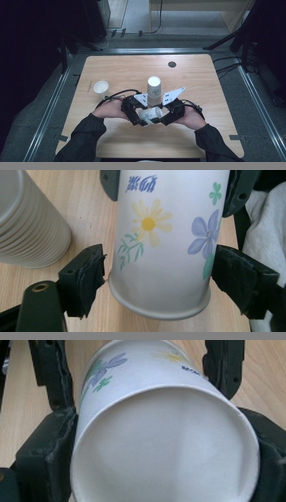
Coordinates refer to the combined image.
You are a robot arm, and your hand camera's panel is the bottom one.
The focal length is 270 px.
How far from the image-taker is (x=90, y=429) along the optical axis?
0.230 ft

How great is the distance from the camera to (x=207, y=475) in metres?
0.076

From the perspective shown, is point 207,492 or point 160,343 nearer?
point 207,492

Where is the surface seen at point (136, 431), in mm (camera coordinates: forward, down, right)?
(71, 3, -2)

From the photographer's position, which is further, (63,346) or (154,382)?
(63,346)

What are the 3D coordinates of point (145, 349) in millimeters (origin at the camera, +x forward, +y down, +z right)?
(97, -26, 1)

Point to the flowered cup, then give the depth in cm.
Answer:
(160, 462), 7.4 cm

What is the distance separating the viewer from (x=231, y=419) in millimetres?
72

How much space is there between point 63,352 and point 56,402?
2.3 centimetres

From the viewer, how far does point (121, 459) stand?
0.240ft

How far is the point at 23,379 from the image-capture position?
0.928 feet

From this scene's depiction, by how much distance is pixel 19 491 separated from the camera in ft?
0.202

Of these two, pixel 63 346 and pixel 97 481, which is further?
pixel 63 346

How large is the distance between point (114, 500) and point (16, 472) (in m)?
0.028

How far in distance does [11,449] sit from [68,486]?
18.5 centimetres

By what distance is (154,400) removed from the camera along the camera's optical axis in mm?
68

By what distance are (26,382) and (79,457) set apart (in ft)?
0.788

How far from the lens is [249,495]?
0.079 metres
